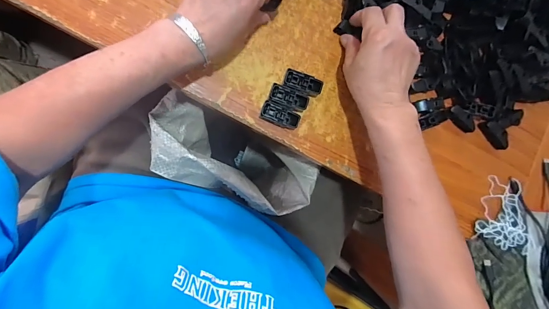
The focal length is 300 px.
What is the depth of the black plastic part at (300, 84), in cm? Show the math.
Edges: (284, 75), (321, 91)
True size ≈ 5.2 cm
Size in the image = √((321 - 284)² + (91 - 75)²) = 40 px
Distance from the camera = focal length · true size / size in the image = 300 · 5.2 / 40 = 39.0 cm
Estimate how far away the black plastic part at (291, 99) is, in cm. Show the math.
Edges: (270, 90), (307, 107)
True size ≈ 5.1 cm
Size in the image = √((307 - 270)² + (107 - 90)²) = 41 px
Distance from the camera = focal length · true size / size in the image = 300 · 5.1 / 41 = 37.3 cm
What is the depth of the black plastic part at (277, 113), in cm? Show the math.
Edges: (261, 108), (298, 124)
True size ≈ 5.2 cm
Size in the image = √((298 - 261)² + (124 - 108)²) = 40 px
Distance from the camera = focal length · true size / size in the image = 300 · 5.2 / 40 = 39.0 cm
